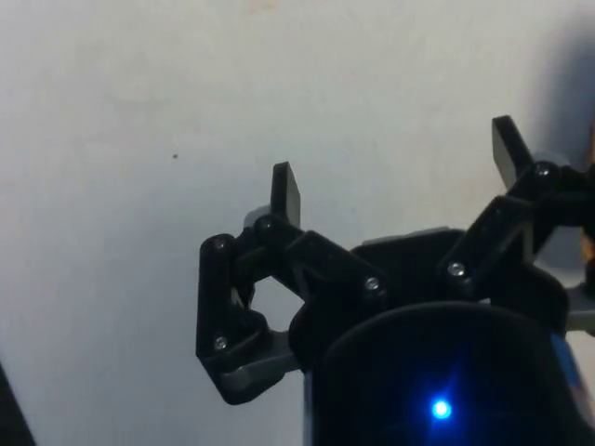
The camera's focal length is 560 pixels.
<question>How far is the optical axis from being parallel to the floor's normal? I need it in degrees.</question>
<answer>Approx. 15 degrees</answer>
